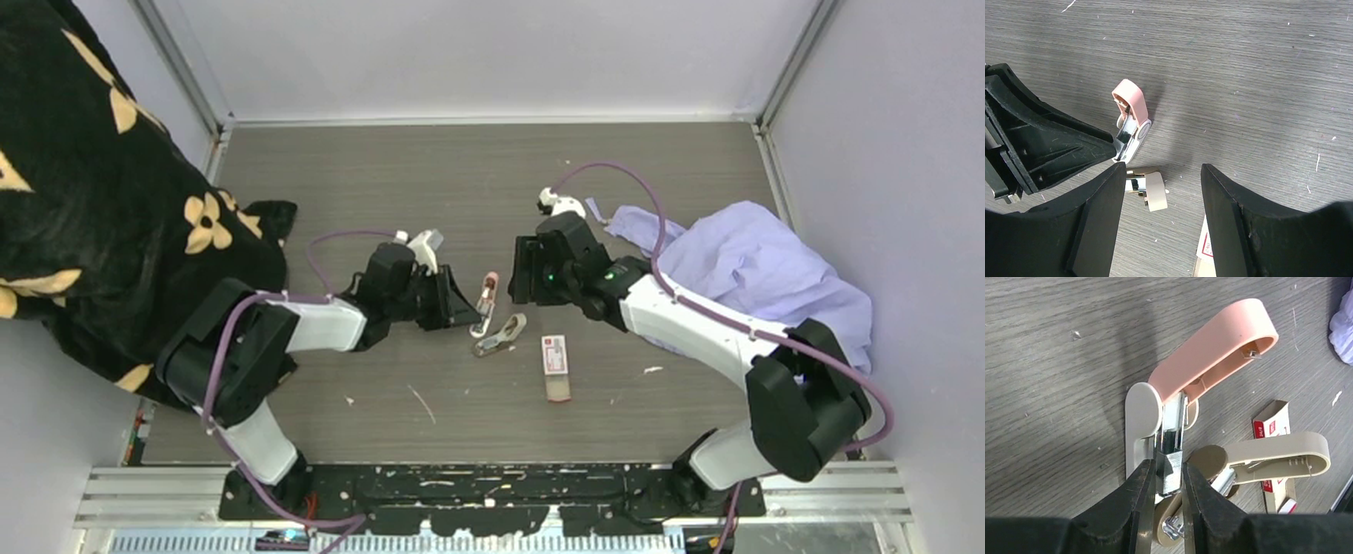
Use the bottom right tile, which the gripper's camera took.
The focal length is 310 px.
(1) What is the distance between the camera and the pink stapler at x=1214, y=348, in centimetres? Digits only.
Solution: 11.5
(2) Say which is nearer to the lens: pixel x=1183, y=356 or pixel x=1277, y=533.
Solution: pixel x=1277, y=533
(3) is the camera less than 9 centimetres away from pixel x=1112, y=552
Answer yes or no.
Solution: yes
